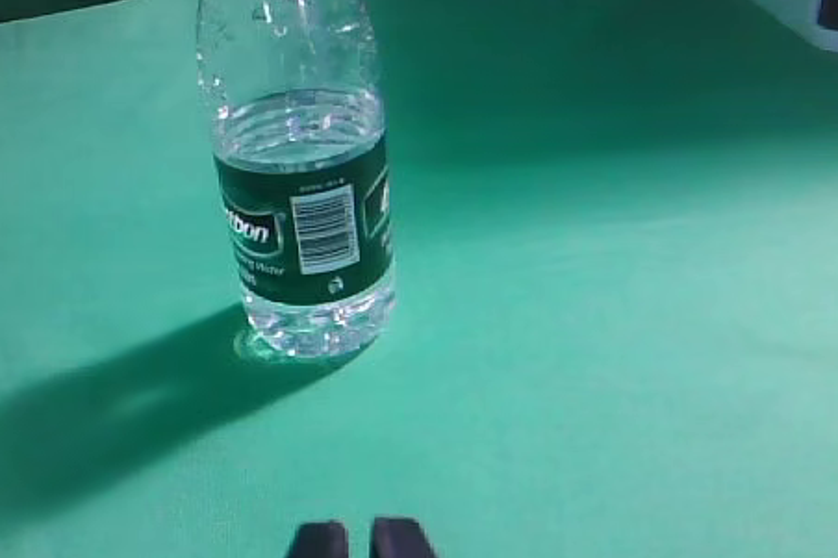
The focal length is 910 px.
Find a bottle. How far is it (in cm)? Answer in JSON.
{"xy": [284, 32], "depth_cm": 27.9}
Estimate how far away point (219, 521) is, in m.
0.298
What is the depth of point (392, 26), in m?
0.609
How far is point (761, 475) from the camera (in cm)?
28.7
